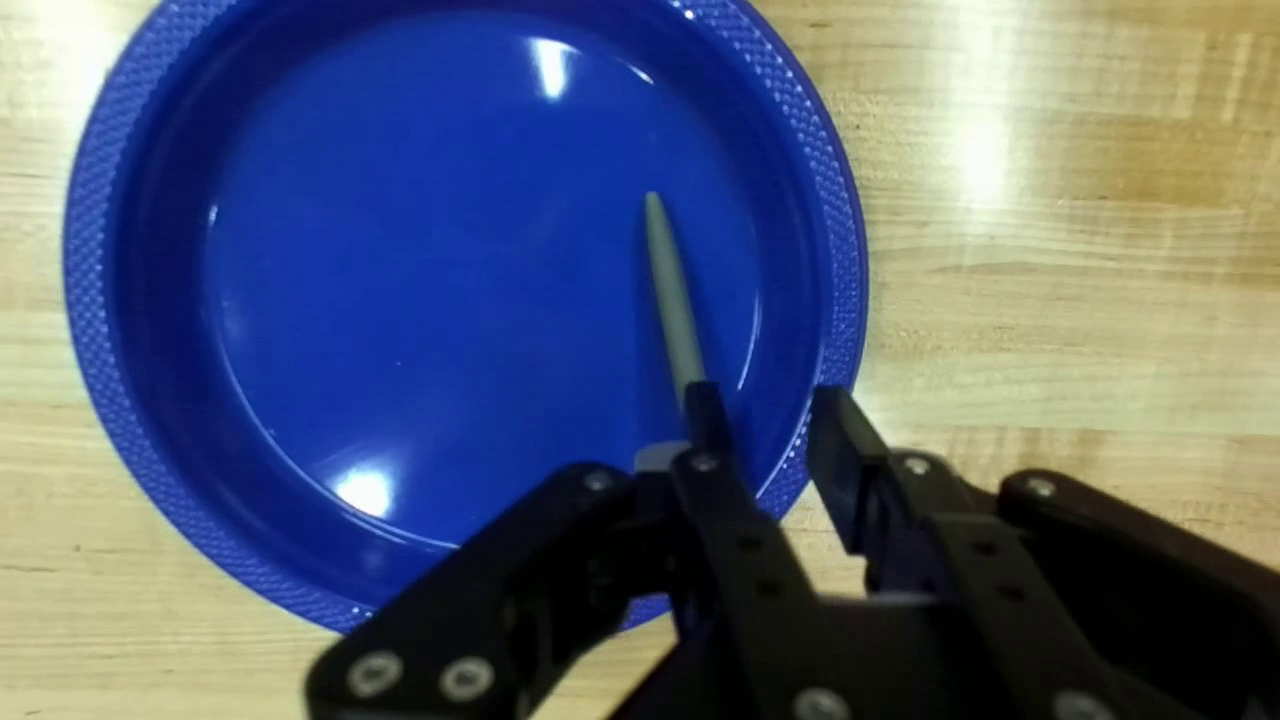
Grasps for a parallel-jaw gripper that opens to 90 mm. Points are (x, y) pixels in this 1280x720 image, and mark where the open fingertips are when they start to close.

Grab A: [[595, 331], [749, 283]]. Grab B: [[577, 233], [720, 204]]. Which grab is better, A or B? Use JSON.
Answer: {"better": "A", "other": "slips"}

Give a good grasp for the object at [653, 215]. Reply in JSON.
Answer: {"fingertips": [[615, 314], [728, 288]]}

